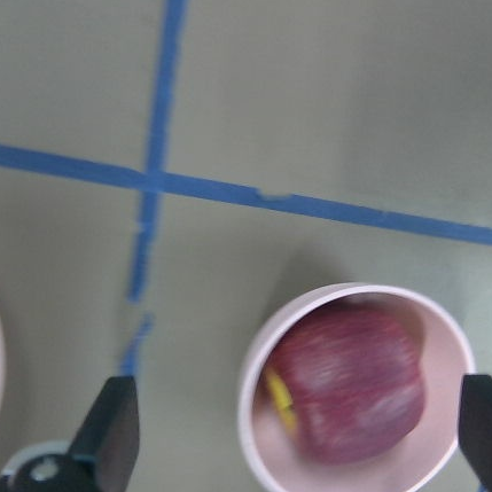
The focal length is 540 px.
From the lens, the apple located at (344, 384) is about 24 centimeters away.
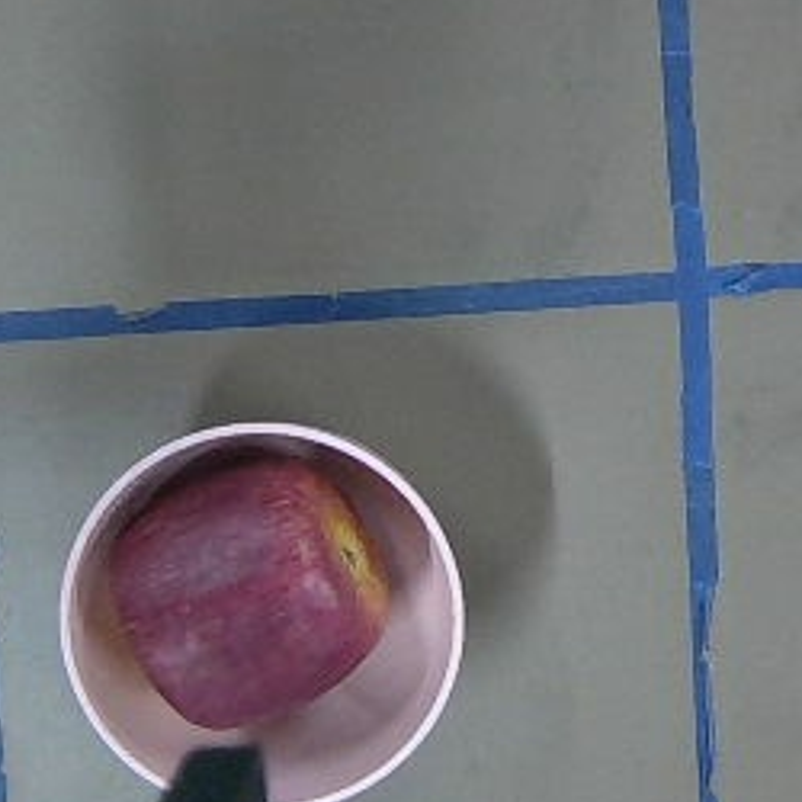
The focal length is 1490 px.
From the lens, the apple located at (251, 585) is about 43 centimeters away.
